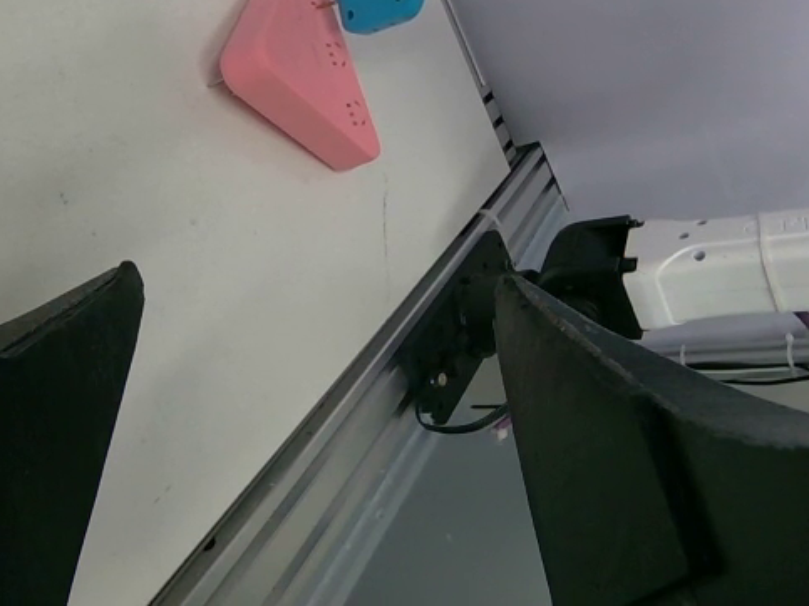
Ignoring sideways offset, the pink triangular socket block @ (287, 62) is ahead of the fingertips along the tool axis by 23.0cm.
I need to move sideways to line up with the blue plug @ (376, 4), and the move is 2.3cm right.
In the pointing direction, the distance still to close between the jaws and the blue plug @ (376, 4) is 27.5cm.
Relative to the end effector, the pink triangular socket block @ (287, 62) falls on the left.
